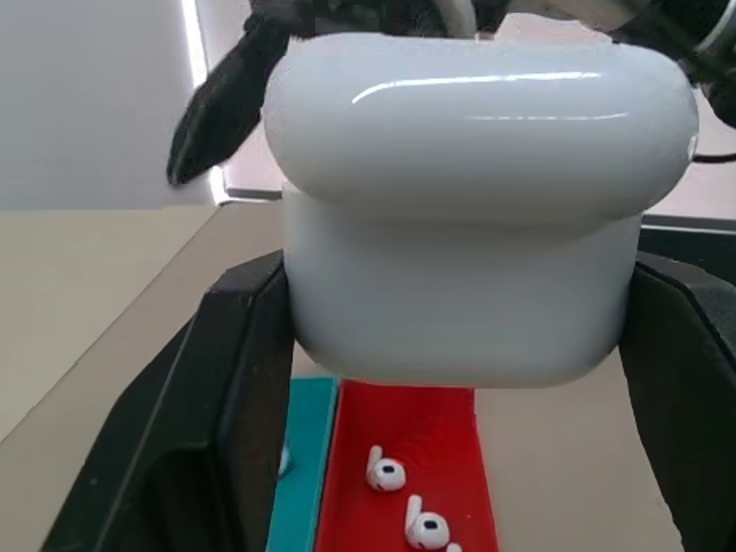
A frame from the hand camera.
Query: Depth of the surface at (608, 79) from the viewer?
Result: 7.0 centimetres
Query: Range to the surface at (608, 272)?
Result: 8.4 centimetres
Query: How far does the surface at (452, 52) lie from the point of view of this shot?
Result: 7.3 centimetres
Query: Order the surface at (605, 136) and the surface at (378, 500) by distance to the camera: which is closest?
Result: the surface at (605, 136)
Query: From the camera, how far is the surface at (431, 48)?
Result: 7.4 centimetres
